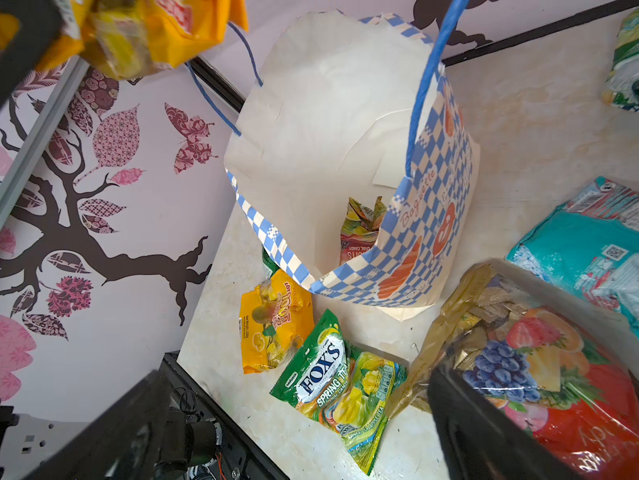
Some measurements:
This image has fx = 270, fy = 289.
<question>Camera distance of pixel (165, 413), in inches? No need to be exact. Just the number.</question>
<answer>4</answer>
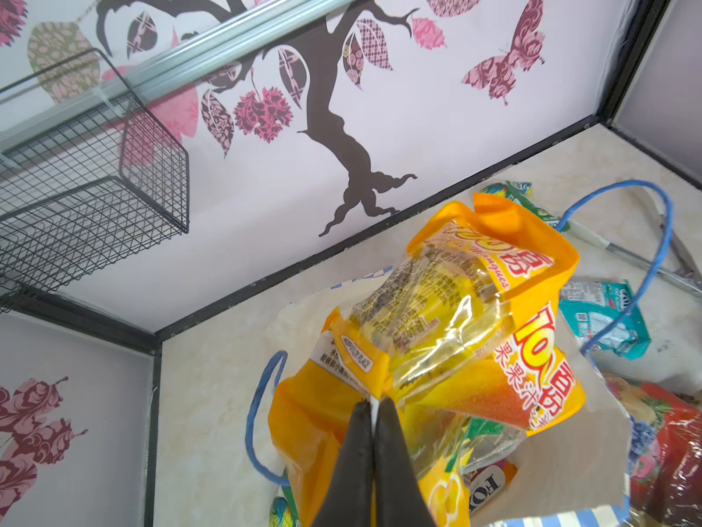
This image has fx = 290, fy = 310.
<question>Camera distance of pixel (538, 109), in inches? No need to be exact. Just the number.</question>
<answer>25</answer>
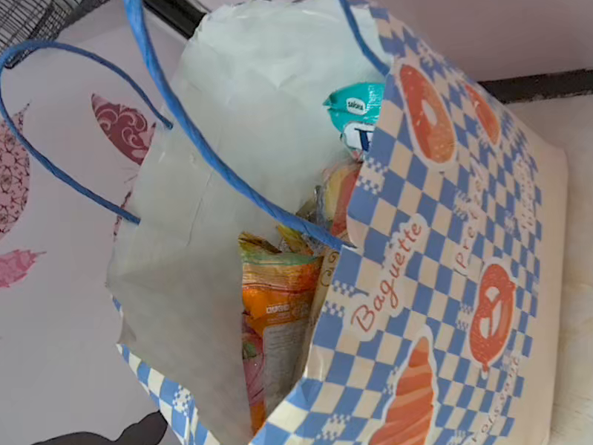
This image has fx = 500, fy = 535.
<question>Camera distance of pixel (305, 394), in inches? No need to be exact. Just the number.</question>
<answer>7</answer>
